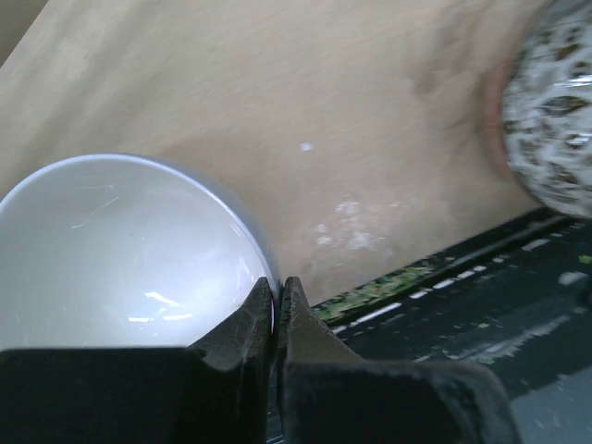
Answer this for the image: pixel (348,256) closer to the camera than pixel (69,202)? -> no
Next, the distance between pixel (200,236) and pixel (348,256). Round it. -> 4 inches
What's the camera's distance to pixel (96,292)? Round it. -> 6 inches
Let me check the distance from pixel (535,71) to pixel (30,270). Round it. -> 9 inches
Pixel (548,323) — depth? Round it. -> 10 inches
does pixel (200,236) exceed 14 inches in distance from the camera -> no
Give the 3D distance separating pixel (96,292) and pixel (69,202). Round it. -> 2 inches
